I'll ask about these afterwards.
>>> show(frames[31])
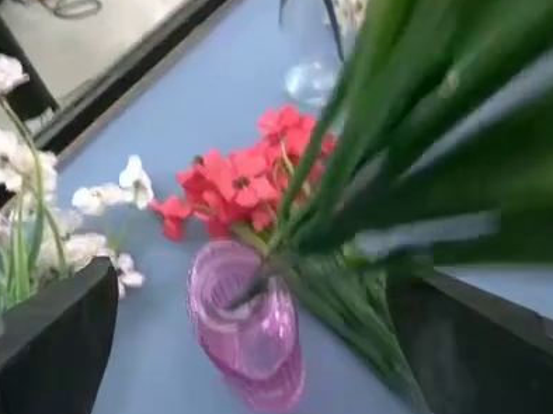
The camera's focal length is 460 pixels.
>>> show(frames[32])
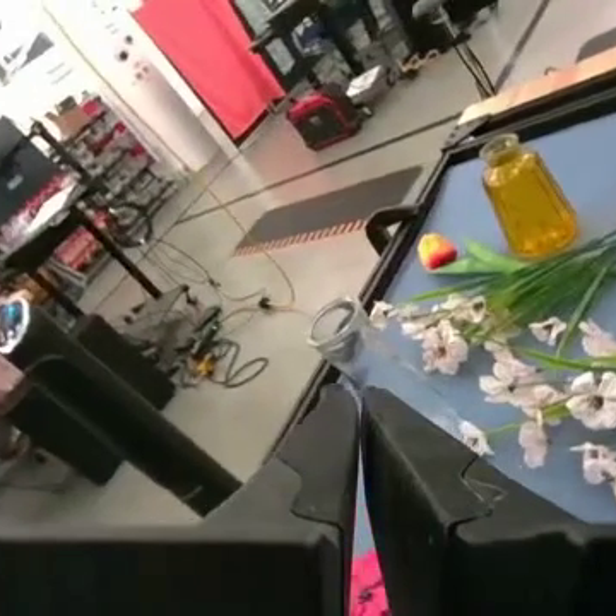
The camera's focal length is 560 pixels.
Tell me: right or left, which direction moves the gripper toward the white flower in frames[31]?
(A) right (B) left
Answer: (B)
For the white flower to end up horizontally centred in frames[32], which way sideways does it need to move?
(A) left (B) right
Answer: (A)
